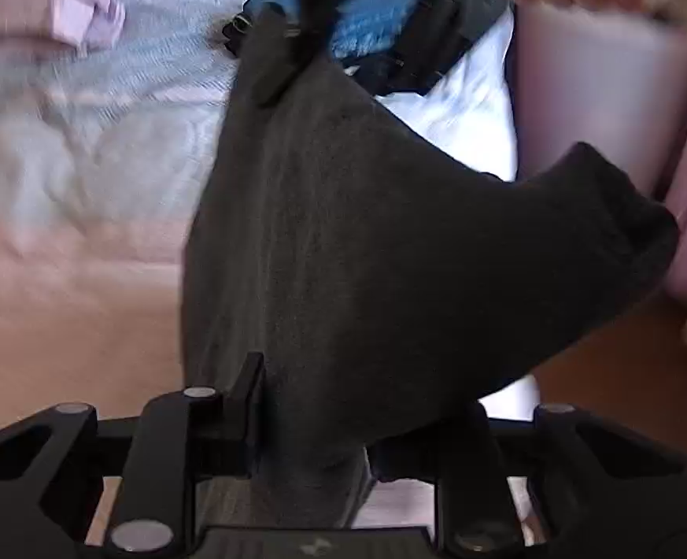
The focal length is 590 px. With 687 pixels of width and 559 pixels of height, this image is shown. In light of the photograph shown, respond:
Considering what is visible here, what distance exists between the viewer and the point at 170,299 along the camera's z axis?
49.6 centimetres

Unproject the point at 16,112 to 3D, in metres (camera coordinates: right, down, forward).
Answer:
(-0.485, -0.242, 0.757)

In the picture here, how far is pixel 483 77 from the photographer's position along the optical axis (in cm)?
70.9

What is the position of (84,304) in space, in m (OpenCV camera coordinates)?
(-0.234, 0.025, 0.500)

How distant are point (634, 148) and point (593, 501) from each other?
3.805 ft

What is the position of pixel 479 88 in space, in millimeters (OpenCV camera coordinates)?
(170, -233, 690)

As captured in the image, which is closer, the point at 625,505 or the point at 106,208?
the point at 625,505

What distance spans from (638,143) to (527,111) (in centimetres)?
25.9

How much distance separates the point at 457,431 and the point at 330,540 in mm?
35

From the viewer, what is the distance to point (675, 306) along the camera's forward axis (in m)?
1.11

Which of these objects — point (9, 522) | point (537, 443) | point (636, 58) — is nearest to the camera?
point (9, 522)

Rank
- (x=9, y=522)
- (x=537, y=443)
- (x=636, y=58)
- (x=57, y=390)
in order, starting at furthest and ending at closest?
(x=636, y=58) → (x=57, y=390) → (x=537, y=443) → (x=9, y=522)

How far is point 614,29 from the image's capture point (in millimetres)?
874

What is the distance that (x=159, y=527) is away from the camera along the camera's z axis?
0.215 ft

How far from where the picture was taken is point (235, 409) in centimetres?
10.8

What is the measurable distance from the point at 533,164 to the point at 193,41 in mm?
806

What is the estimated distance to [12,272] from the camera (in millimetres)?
531

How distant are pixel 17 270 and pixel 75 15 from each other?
51.9 centimetres

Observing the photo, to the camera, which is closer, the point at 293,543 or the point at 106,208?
the point at 293,543

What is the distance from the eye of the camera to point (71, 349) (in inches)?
18.28

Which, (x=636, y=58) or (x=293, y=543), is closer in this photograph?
(x=293, y=543)

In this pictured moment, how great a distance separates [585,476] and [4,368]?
501 mm

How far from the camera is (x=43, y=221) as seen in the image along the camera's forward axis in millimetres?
586
